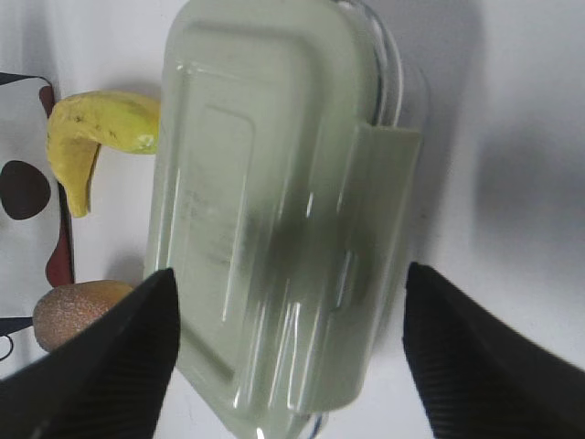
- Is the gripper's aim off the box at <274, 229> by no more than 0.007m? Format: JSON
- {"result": false}
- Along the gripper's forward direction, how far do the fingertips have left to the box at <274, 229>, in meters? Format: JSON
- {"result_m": 0.008}
